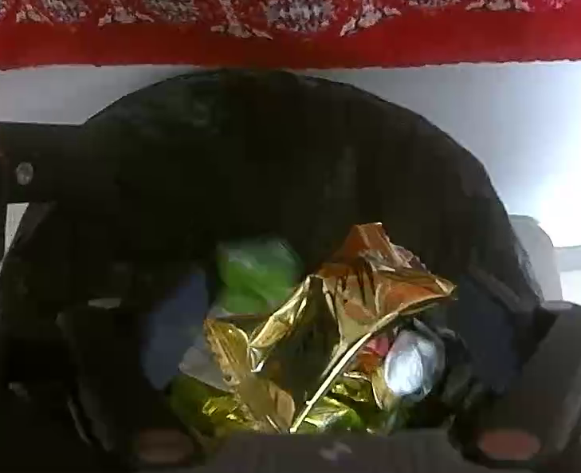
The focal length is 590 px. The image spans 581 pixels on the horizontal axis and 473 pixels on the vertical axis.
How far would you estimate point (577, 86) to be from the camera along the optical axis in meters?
0.300

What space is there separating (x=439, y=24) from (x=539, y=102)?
0.123 metres

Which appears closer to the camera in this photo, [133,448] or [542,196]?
[133,448]

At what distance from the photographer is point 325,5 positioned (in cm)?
21.7

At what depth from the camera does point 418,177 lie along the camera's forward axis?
279 millimetres

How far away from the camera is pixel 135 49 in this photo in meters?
0.264

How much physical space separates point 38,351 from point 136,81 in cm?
27.9

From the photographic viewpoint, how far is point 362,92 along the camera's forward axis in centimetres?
29.8

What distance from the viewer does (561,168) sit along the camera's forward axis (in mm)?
397

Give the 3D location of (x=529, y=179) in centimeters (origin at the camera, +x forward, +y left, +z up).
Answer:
(41.7, -17.8, 3.9)

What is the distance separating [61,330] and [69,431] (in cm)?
2.8

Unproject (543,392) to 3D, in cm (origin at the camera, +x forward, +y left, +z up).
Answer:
(6.9, -3.1, -2.1)

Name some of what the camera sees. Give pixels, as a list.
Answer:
- gold foil [336, 318]

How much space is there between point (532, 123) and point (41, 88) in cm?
31.4

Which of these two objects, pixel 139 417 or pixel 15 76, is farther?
pixel 15 76

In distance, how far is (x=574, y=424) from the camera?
0.063 m

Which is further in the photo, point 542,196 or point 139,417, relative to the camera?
point 542,196

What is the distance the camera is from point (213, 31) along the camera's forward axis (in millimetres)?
243
